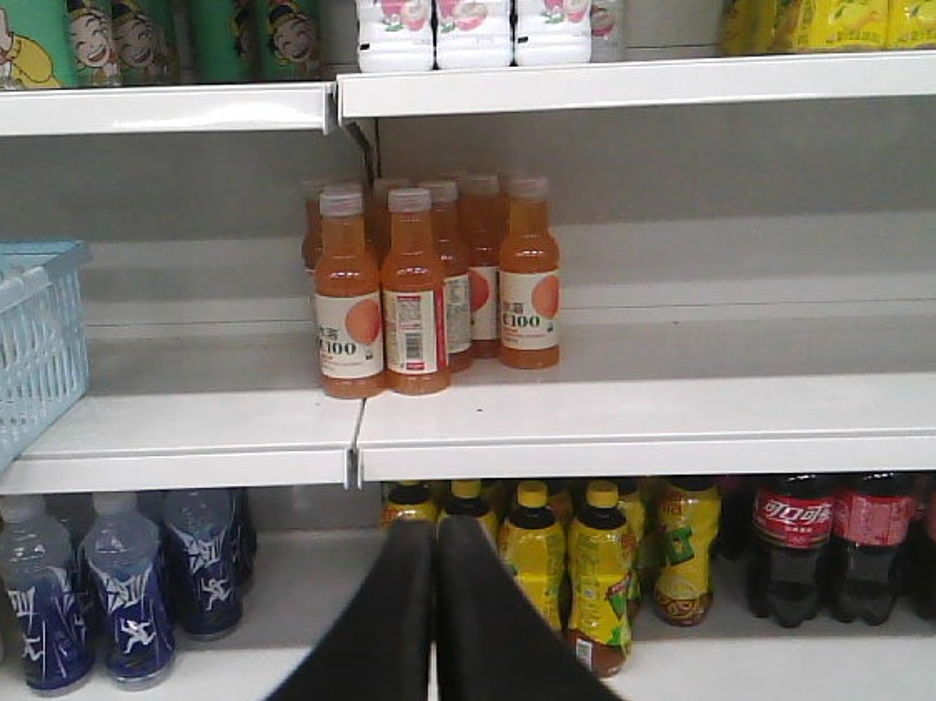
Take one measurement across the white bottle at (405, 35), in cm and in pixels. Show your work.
Actual size: about 6.0 cm
Endpoints: (358, 35), (432, 35)
Size in pixels = 432 - 358 = 74 px
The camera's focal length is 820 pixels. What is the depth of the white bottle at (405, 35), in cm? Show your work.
Distance = focal length * actual size / size in pixels = 820 * 6.0 / 74 = 66.5 cm
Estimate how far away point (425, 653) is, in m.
0.084
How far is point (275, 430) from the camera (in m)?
0.745
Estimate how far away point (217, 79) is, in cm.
87.1
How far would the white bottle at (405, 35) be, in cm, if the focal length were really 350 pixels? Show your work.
Distance = focal length * actual size / size in pixels = 350 * 6.0 / 74 = 28.4 cm
